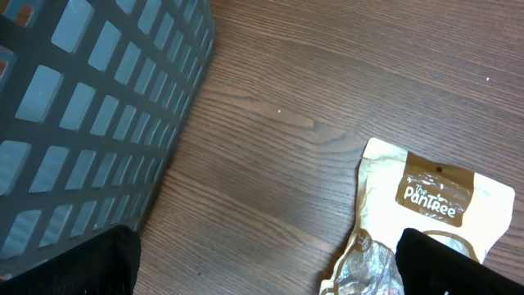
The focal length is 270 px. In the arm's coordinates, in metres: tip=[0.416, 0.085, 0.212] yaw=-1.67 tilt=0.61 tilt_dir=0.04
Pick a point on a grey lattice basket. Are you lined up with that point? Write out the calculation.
Grey lattice basket: at (104, 58)
Going straight down, the gripper lands at: (279, 204)
Offset right in the picture ~ -0.095 m
Offset up in the picture ~ 0.091 m
Picture right, in the arm's axes = (cos(yaw), sin(yaw)) = (cos(-1.67), sin(-1.67)) = (-0.099, -0.995)
Picture up, in the arm's axes = (-sin(yaw), cos(yaw)) = (0.995, -0.099)
Move = offset right * picture right + offset up * picture up = -0.095 * (-0.099, -0.995) + 0.091 * (0.995, -0.099) = (0.100, 0.086) m
New position = tip + move = (0.416, 0.085) + (0.100, 0.086) = (0.516, 0.171) m
Distance to move = sqrt(0.100**2 + 0.086**2) = 0.132 m
Lined up (within 0.02 m)? 0.132 >= 0.02, so no
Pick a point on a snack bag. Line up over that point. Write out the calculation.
Snack bag: at (430, 197)
Going straight down, the gripper lands at: (279, 204)
Offset right in the picture ~ 0.157 m
Offset up in the picture ~ 0.011 m
Picture right, in the arm's axes = (cos(yaw), sin(yaw)) = (cos(-1.67), sin(-1.67)) = (-0.099, -0.995)
Picture up, in the arm's axes = (-sin(yaw), cos(yaw)) = (0.995, -0.099)
Move = offset right * picture right + offset up * picture up = 0.157 * (-0.099, -0.995) + 0.011 * (0.995, -0.099) = (-0.005, -0.157) m
New position = tip + move = (0.416, 0.085) + (-0.005, -0.157) = (0.411, -0.072) m
Distance to move = sqrt((-0.005)**2 + (-0.157)**2) = 0.157 m
Lined up already (within 0.02 m)? 0.157 >= 0.02, so no
